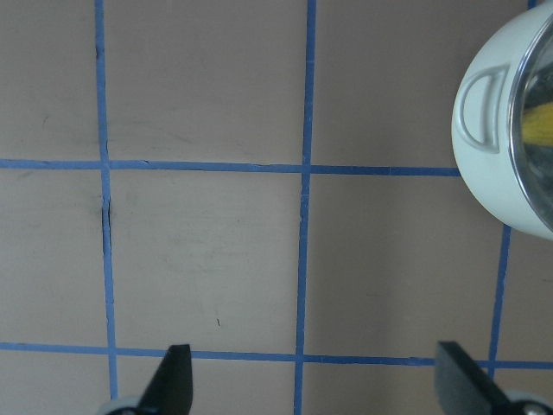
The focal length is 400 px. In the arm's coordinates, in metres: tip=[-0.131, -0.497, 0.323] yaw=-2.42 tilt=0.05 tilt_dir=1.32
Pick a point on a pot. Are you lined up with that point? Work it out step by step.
Pot: at (505, 170)
Where the gripper would land: (300, 220)
Offset right in the image ≈ 0.177 m
Offset up in the image ≈ 0.064 m
Image right, in the arm's axes = (cos(yaw), sin(yaw)) = (cos(-2.42), sin(-2.42)) = (-0.751, -0.661)
Image up, in the arm's axes = (-sin(yaw), cos(yaw)) = (0.661, -0.751)
Move = offset right × image right + offset up × image up = 0.177 × (-0.751, -0.661) + 0.064 × (0.661, -0.751) = (-0.091, -0.165) m
Target = tip + move = (-0.131, -0.497) + (-0.091, -0.165) = (-0.222, -0.662) m
Distance to move = √((-0.091)² + (-0.165)²) = 0.188 m
Lined up (within 0.02 m)? 0.188 ≥ 0.02, so no
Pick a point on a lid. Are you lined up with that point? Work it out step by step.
Lid: at (537, 144)
Where the gripper would land: (300, 220)
Offset right in the image ≈ 0.229 m
Offset up in the image ≈ 0.086 m
Image right, in the arm's axes = (cos(yaw), sin(yaw)) = (cos(-2.42), sin(-2.42)) = (-0.751, -0.661)
Image up, in the arm's axes = (-sin(yaw), cos(yaw)) = (0.661, -0.751)
Move = offset right × image right + offset up × image up = 0.229 × (-0.751, -0.661) + 0.086 × (0.661, -0.751) = (-0.115, -0.216) m
Target = tip + move = (-0.131, -0.497) + (-0.115, -0.216) = (-0.246, -0.713) m
Distance to move = √((-0.115)² + (-0.216)²) = 0.245 m
Lined up (within 0.02 m)? 0.245 ≥ 0.02, so no
